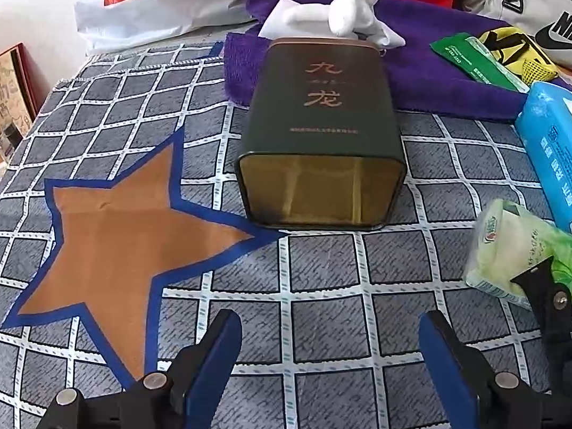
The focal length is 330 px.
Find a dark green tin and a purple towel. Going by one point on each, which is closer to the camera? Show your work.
Dark green tin: at (323, 138), depth ≈ 14.3 cm
Purple towel: at (442, 85), depth ≈ 23.1 cm
Comparison: 14.3 < 23.1
Closer to the camera: dark green tin
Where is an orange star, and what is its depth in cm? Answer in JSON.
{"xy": [122, 244], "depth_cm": 17.2}
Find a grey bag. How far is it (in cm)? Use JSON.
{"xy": [548, 16], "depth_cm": 31.6}
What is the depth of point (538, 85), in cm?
21.4
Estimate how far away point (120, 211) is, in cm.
18.3
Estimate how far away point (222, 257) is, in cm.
17.5
